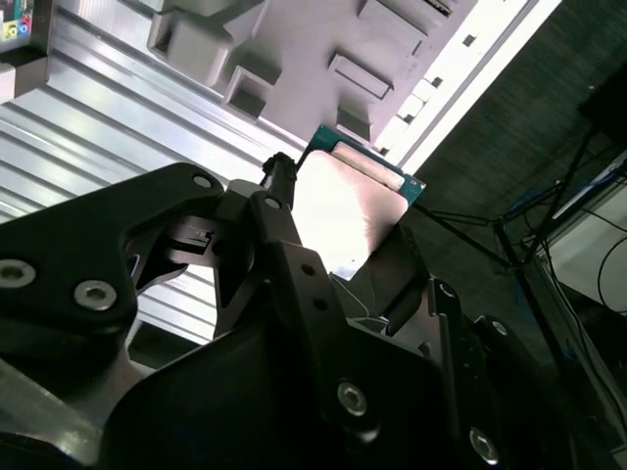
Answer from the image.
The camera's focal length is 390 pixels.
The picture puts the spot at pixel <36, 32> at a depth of 32.9 cm.
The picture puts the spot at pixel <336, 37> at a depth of 32.1 cm.
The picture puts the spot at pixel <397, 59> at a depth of 32.5 cm.
